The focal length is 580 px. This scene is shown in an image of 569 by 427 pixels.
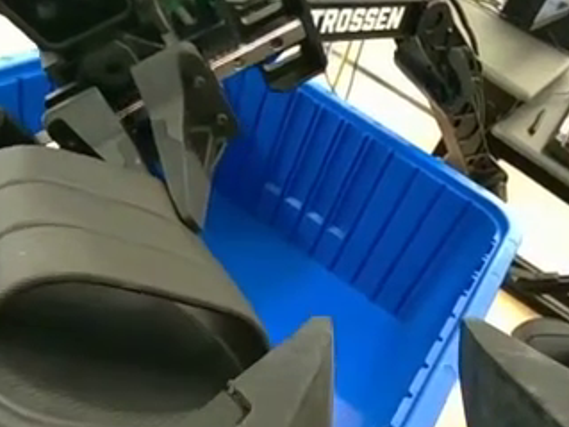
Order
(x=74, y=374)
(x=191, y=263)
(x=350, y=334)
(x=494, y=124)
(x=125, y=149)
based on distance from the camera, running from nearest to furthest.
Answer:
(x=74, y=374)
(x=191, y=263)
(x=125, y=149)
(x=350, y=334)
(x=494, y=124)

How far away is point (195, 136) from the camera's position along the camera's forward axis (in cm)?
25.9

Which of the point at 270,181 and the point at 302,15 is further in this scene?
the point at 270,181

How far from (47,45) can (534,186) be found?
0.951 m

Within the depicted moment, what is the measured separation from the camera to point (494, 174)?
2.298 feet

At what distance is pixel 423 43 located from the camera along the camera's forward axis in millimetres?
474

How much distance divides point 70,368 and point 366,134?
1.613ft

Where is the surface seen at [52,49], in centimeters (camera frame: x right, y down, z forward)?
(-10.0, -7.1, 26.6)

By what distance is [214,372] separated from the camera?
0.576 feet

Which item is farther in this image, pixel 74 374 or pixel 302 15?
pixel 302 15

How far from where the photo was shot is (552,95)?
119.4 centimetres

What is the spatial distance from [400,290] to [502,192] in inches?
7.76

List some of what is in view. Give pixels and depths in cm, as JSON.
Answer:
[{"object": "slide", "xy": [56, 326], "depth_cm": 15.8}]

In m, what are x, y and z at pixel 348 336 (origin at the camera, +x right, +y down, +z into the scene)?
(0.074, 0.140, 0.649)

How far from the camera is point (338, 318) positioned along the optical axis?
2.172 feet

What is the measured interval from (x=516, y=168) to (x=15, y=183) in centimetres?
99.9

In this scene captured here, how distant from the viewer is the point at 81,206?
0.177m

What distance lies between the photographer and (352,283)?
70.1 cm
